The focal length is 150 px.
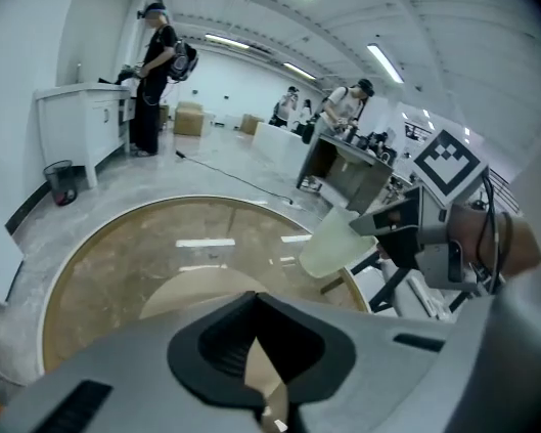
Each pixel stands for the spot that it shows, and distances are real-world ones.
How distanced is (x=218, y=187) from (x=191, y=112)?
2441 millimetres

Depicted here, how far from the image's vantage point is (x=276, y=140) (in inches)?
110.64

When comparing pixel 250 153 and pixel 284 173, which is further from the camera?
pixel 250 153

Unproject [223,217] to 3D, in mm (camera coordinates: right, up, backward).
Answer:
(-146, -3, -467)

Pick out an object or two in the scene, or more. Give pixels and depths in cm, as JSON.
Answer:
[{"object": "cup", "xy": [332, 248], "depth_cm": 22.9}]

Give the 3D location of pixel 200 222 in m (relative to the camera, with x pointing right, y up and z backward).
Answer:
(-0.207, -0.018, -0.433)

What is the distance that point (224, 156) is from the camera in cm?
225.5

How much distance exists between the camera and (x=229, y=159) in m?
2.195

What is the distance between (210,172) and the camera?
1620mm

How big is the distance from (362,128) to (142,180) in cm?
575.3

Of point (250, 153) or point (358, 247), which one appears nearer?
point (358, 247)

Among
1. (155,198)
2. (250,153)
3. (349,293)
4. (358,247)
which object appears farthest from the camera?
(250,153)

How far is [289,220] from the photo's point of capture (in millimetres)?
478

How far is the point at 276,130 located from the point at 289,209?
2.056 meters

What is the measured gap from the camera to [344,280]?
0.365 m

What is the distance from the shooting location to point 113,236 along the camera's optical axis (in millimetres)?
229

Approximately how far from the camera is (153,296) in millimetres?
352

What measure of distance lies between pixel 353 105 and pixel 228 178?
5.826ft
